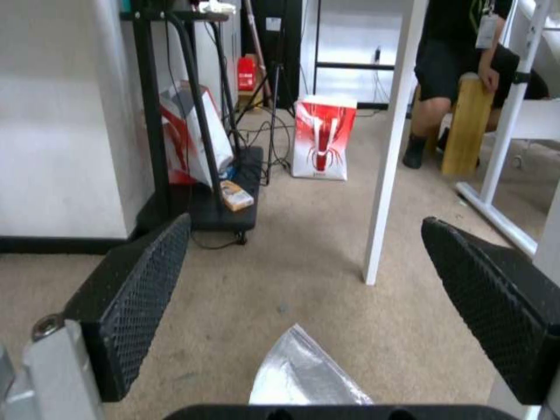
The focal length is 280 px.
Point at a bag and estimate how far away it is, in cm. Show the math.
Position in the image: (324, 118)
Edges: (295, 135), (348, 139)
Span in pixels = √((348 − 295)² + (139 − 135)²) = 53 px
Real span ≈ 26.4 cm
Depth = focal length × real span / span in pixels = 280 × 26.4 / 53 = 139.5 cm
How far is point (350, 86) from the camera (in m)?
2.753
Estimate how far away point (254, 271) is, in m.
0.931
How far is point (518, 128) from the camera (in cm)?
115.6
